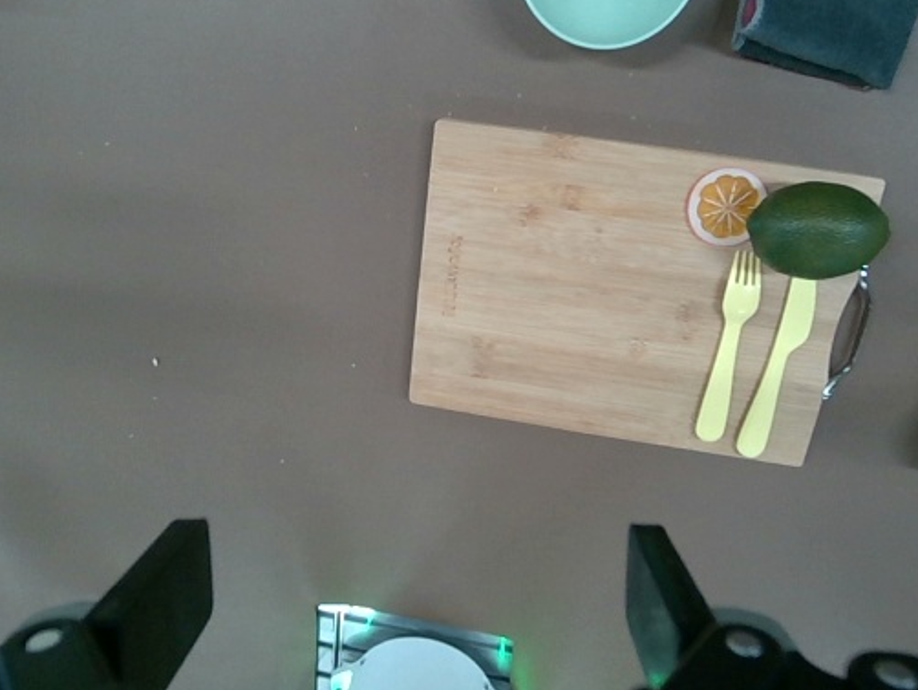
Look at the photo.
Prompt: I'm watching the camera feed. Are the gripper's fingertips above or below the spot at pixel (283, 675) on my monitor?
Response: In the image, the gripper's fingertips are above the spot at pixel (283, 675).

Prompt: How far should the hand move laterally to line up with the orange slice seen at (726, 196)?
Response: My estimate is 19.9 cm to the right.

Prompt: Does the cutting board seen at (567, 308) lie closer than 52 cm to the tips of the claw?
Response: Yes.

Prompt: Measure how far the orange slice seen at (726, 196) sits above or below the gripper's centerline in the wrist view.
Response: Go 8.1 cm up.

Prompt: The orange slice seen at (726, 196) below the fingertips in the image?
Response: No.

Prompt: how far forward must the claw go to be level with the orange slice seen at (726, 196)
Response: The orange slice seen at (726, 196) is 35.9 cm ahead.

